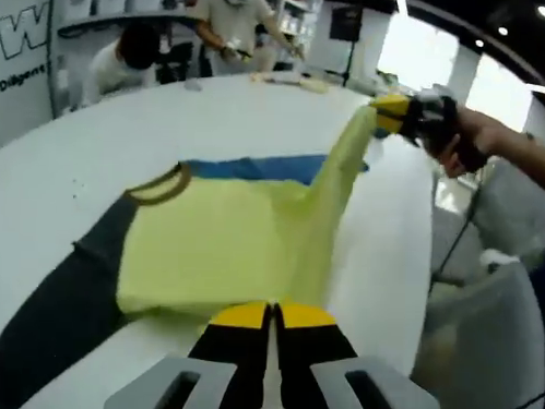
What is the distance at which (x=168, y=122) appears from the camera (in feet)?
1.047

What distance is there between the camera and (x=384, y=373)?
0.050 metres

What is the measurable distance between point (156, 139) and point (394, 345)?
1.127ft

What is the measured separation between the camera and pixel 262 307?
10.7cm

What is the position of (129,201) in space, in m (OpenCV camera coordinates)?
(-0.130, -0.003, 0.183)

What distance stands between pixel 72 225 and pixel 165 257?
5.23 inches

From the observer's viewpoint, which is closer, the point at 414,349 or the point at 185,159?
the point at 414,349

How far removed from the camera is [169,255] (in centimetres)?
15.0

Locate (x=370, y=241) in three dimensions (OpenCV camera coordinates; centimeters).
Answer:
(8.1, 3.1, 17.8)

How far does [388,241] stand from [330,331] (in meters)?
0.124

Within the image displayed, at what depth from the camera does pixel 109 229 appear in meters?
0.161

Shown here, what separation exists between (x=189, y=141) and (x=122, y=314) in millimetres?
218

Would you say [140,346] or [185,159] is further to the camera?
[185,159]

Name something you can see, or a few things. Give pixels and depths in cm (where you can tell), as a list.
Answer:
- white desk (47, 167)
- blue template (261, 168): 23.6 cm
- yellow shirt (222, 249): 15.4 cm

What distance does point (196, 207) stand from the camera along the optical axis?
0.182m

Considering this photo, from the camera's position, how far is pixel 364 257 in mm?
167

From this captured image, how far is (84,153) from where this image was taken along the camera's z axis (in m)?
0.266

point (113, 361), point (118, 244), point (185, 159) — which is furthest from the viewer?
point (185, 159)
